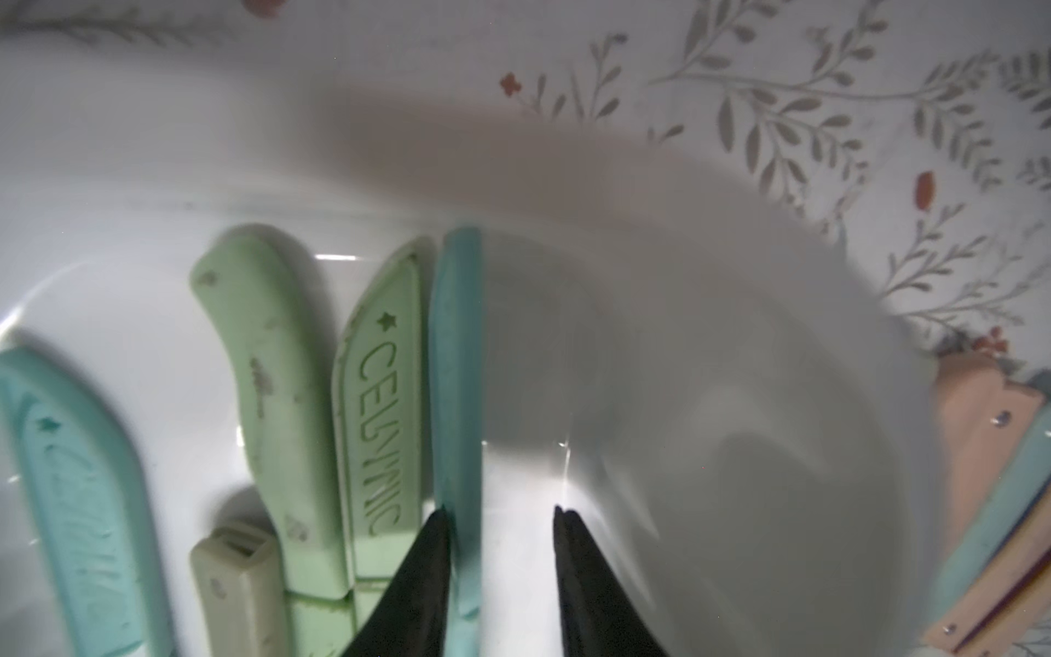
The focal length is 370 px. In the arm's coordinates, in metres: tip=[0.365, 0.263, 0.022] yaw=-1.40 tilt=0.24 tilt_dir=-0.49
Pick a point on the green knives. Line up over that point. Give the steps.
Green knives: pixel (267, 369)
Spot straight below the gripper: (506, 504)
Offset right in the picture ≈ -0.051 m
Offset up in the picture ≈ 0.045 m
Picture right, in the arm's axes = (cos(yaw), sin(yaw)) = (cos(-1.40), sin(-1.40)) = (0.170, -0.985)
Picture up, in the arm's axes = (-sin(yaw), cos(yaw)) = (0.985, 0.170)
Move = offset right × picture right + offset up × picture up = -0.051 × (0.170, -0.985) + 0.045 × (0.985, 0.170) = (0.036, 0.058) m
Target = tip + move = (0.365, 0.263) + (0.036, 0.058) = (0.401, 0.321) m
Distance to move = √(0.036² + 0.058²) = 0.068 m
Lined up already (within 0.02 m)? 0.068 ≥ 0.02, so no
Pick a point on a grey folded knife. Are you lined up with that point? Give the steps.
Grey folded knife: pixel (238, 585)
Spot straight below the gripper: (506, 504)
Offset right in the picture ≈ -0.066 m
Offset up in the picture ≈ -0.006 m
Picture right, in the arm's axes = (cos(yaw), sin(yaw)) = (cos(-1.40), sin(-1.40)) = (0.170, -0.985)
Picture up, in the arm's axes = (-sin(yaw), cos(yaw)) = (0.985, 0.170)
Move = offset right × picture right + offset up × picture up = -0.066 × (0.170, -0.985) + (-0.006) × (0.985, 0.170) = (-0.017, 0.064) m
Target = tip + move = (0.365, 0.263) + (-0.017, 0.064) = (0.348, 0.327) m
Distance to move = √((-0.017)² + 0.064²) = 0.066 m
Lined up (within 0.02 m)? 0.066 ≥ 0.02, so no
